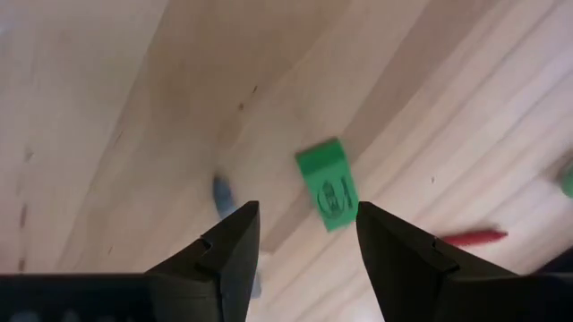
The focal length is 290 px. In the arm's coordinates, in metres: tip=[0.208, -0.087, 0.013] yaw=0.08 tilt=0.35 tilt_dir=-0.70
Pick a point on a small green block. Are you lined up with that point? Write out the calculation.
Small green block: at (327, 186)
Spot straight below the gripper: (294, 175)
Error right in the image ≈ 0.014 m
Error up in the image ≈ -0.006 m
Image right, in the arm's axes = (cos(yaw), sin(yaw)) = (cos(0.08), sin(0.08)) = (0.997, 0.080)
Image up, in the arm's axes = (-sin(yaw), cos(yaw)) = (-0.080, 0.997)
Move = error right × image right + error up × image up = 0.014 × (0.997, 0.080) + (-0.006) × (-0.080, 0.997) = (0.014, -0.005) m
Target = tip + move = (0.208, -0.087) + (0.014, -0.005) = (0.222, -0.092) m
Length of the move = √(0.014² + (-0.005)²) = 0.015 m
Lined up (within 0.02 m)? 0.015 < 0.02, so yes
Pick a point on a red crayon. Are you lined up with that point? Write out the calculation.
Red crayon: at (473, 237)
Spot straight below the gripper: (294, 175)
Error right in the image ≈ 0.124 m
Error up in the image ≈ -0.074 m
Image right, in the arm's axes = (cos(yaw), sin(yaw)) = (cos(0.08), sin(0.08)) = (0.997, 0.080)
Image up, in the arm's axes = (-sin(yaw), cos(yaw)) = (-0.080, 0.997)
Move = error right × image right + error up × image up = 0.124 × (0.997, 0.080) + (-0.074) × (-0.080, 0.997) = (0.130, -0.064) m
Target = tip + move = (0.208, -0.087) + (0.130, -0.064) = (0.338, -0.151) m
Length of the move = √(0.130² + (-0.064)²) = 0.145 m
Lined up (within 0.02 m)? 0.145 ≥ 0.02, so no
